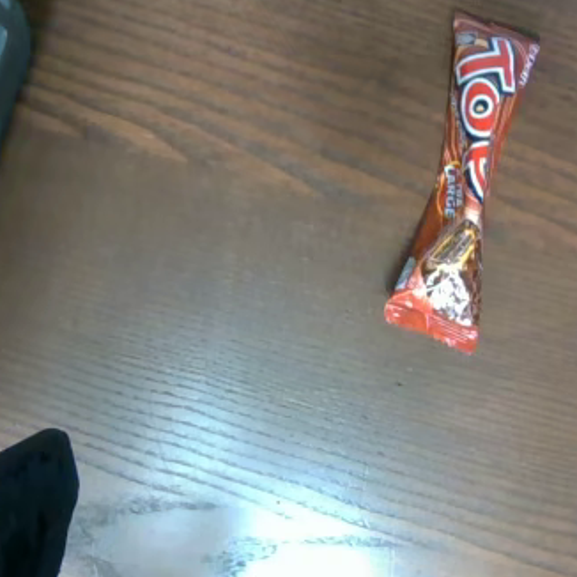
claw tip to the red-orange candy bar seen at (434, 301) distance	213mm
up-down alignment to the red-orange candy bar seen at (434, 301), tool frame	down by 80mm
